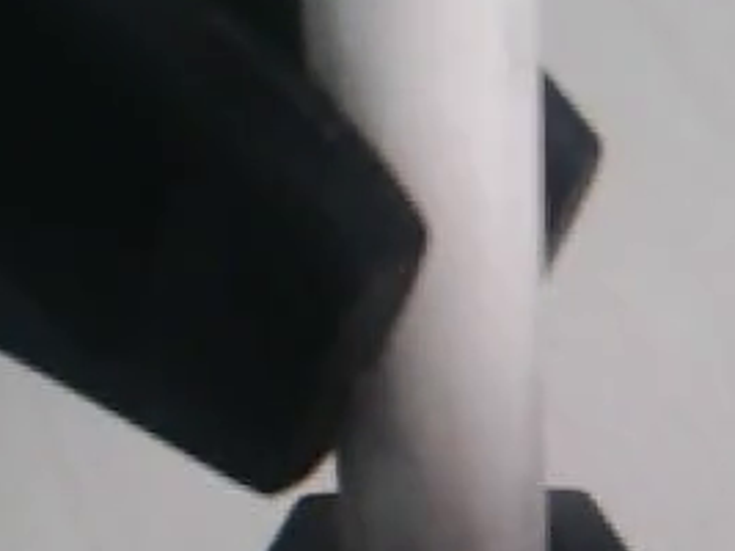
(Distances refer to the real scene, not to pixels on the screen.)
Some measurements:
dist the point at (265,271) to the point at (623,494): 11 inches
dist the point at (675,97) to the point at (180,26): 14 inches
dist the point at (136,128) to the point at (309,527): 2 inches
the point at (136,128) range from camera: 3 inches
